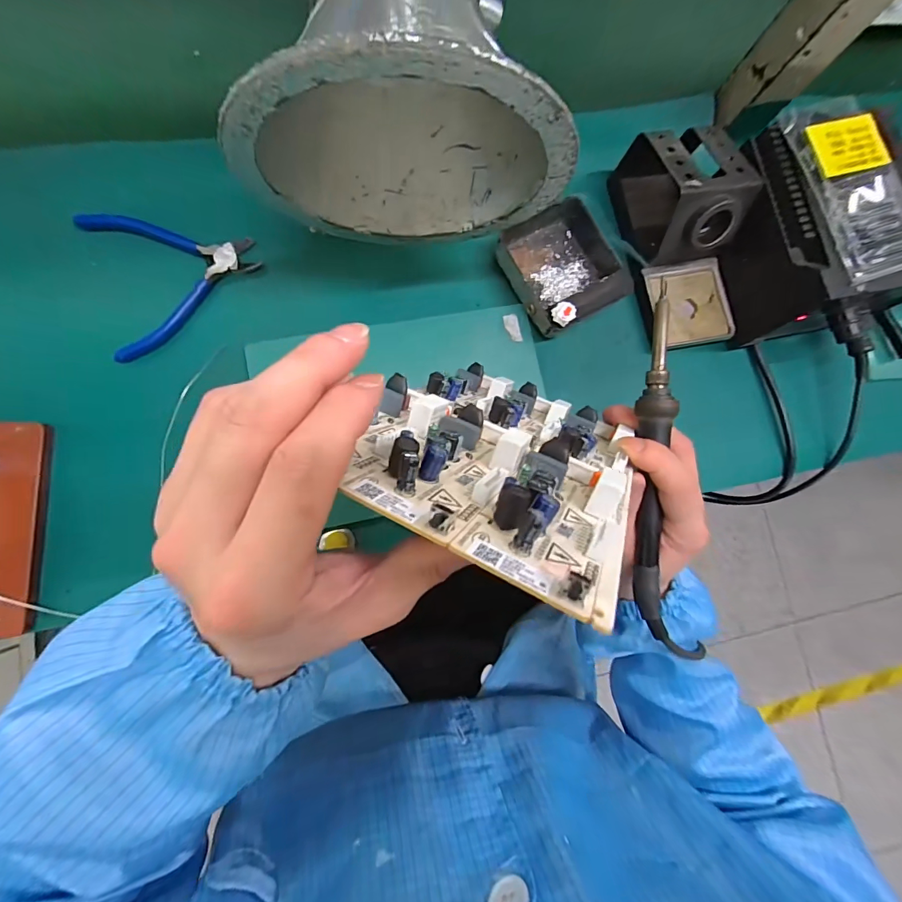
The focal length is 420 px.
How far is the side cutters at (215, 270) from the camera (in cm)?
31.1
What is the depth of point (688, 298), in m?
0.350
